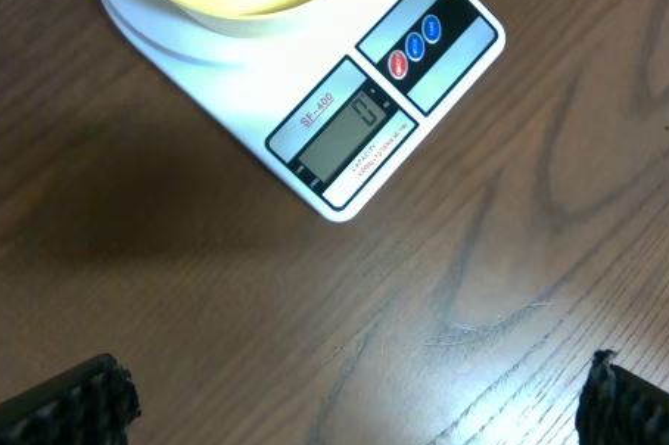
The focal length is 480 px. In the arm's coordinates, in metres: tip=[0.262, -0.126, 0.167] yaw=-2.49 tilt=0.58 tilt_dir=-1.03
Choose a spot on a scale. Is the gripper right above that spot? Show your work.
Scale: at (335, 90)
Spot straight below the gripper: (335, 319)
Offset right in the picture ≈ -0.003 m
Offset up in the picture ≈ 0.123 m
Picture right, in the arm's axes = (cos(yaw), sin(yaw)) = (cos(-2.49), sin(-2.49)) = (-0.795, -0.606)
Picture up, in the arm's axes = (-sin(yaw), cos(yaw)) = (0.606, -0.795)
Move = offset right × picture right + offset up × picture up = -0.003 × (-0.795, -0.606) + 0.123 × (0.606, -0.795) = (0.077, -0.096) m
Goal = tip + move = (0.262, -0.126) + (0.077, -0.096) = (0.339, -0.222) m
Distance to move = √(0.077² + (-0.096)²) = 0.123 m
Lined up (within 0.02 m)? 0.123 ≥ 0.02, so no
